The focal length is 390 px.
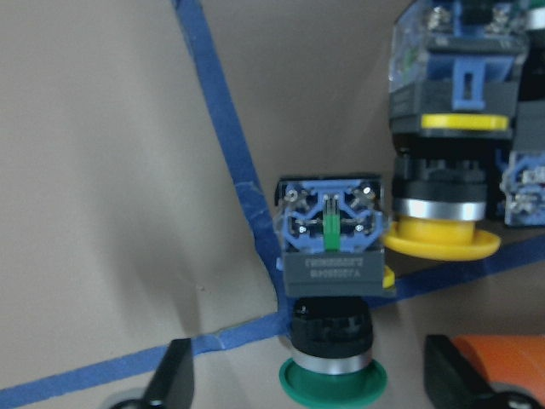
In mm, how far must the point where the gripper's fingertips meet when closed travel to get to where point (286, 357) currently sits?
11

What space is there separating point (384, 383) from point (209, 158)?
0.343 feet

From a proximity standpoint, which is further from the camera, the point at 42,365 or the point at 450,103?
the point at 42,365

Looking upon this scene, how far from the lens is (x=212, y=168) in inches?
6.08

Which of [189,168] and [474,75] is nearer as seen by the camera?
[474,75]

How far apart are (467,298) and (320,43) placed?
11.6 cm

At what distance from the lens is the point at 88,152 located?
155 mm

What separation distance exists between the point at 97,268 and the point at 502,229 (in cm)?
16.3

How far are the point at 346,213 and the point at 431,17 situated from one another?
6.2 centimetres

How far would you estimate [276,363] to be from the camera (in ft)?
0.55

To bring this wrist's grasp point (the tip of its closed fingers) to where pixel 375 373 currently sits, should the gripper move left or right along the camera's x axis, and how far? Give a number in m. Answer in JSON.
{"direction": "right", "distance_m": 0.024}

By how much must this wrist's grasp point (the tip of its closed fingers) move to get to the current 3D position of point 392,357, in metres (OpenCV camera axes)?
(0.037, 0.005, 0.004)

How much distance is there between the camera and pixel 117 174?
0.16 metres

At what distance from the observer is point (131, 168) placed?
15.6 centimetres

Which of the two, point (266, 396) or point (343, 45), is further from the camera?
point (266, 396)

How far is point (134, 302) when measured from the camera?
6.47 inches

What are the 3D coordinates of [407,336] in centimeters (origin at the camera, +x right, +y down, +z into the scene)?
(5.4, 5.3, 16.2)

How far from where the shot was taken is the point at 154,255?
0.16 metres

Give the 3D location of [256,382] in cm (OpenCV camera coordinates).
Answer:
(-0.8, 7.5, 16.8)

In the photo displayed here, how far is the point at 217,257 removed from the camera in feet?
0.53

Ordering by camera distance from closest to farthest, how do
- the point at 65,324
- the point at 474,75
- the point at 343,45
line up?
the point at 474,75
the point at 343,45
the point at 65,324

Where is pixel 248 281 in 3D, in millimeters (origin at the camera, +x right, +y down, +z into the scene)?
(-11, 31, 161)

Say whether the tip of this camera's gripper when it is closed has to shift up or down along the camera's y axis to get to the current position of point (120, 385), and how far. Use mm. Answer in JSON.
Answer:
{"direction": "down", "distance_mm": 20}

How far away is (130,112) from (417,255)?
0.12m

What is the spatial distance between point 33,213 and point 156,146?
0.191 feet

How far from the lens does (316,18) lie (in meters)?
0.14

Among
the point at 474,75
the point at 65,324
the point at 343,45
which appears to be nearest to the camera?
the point at 474,75
